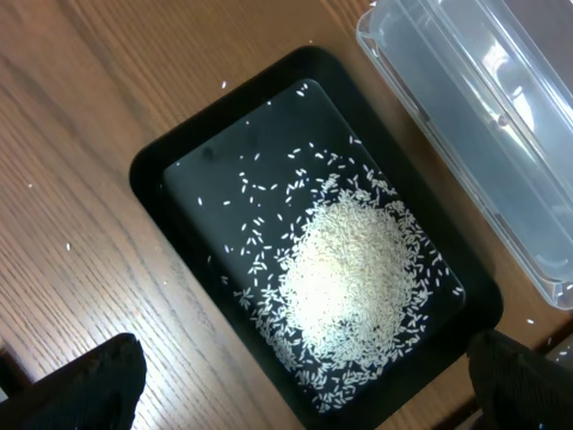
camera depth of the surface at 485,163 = 0.311 m
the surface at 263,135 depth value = 0.332 m
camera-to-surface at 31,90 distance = 0.320 m
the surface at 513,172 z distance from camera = 0.285 m
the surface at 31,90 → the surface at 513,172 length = 0.385 m
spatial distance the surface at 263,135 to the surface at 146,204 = 0.111 m
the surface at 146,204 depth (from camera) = 0.311 m
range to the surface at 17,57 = 0.320 m
